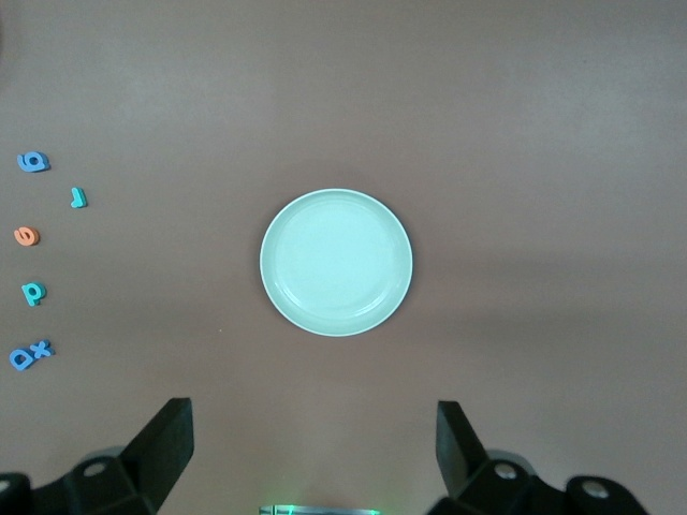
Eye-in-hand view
Q: In this picture, how far from the camera is pixel 81,384? Report lengths in centimetres.
A: 61.7 centimetres.
Q: Tell me the distance from the camera to pixel 637,208. Report lengths in centimetres.
A: 54.0 centimetres.
Q: How far apart are pixel 135,233 and pixel 627,266 in real space, point to point? Report lengths in centimetres.
A: 66.8 centimetres.
